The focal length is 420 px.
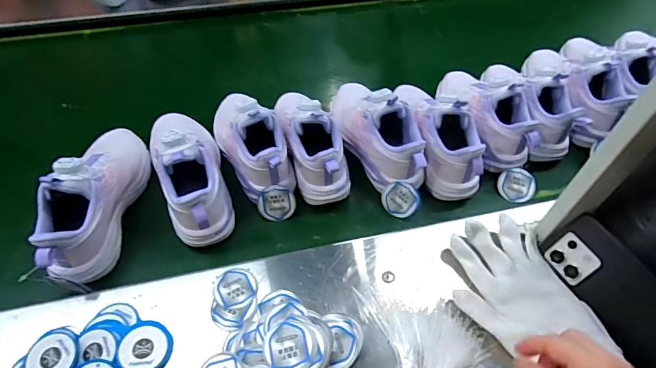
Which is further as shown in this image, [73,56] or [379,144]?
[73,56]

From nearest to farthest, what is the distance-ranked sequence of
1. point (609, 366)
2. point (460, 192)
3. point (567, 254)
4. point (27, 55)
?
point (609, 366), point (567, 254), point (460, 192), point (27, 55)

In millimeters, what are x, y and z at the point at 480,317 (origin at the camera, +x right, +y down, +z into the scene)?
(160, 140, 434)

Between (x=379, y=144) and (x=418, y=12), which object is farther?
(x=418, y=12)

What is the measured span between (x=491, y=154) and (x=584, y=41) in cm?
34.6

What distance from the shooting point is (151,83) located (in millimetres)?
973

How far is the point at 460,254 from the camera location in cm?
47.9

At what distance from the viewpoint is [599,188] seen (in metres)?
0.418

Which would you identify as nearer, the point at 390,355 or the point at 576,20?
the point at 390,355

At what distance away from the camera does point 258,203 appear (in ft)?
1.762

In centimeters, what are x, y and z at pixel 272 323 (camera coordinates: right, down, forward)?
(-5.7, 14.4, 42.9)

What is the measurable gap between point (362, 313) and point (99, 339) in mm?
268

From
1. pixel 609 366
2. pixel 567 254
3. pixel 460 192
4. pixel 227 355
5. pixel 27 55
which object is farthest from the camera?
pixel 27 55

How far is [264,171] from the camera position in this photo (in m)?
0.519

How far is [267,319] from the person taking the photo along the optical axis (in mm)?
434

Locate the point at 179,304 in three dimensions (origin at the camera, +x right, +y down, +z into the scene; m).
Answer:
(-0.161, 0.131, 0.451)

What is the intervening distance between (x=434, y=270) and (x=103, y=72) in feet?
2.611

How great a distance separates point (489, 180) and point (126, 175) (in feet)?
1.610

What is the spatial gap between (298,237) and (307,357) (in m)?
0.181

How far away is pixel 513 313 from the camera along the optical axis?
44.0 cm

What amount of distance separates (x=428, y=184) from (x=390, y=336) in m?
0.223

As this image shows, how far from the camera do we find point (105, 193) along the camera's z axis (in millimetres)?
472

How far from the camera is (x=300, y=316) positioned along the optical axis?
429mm
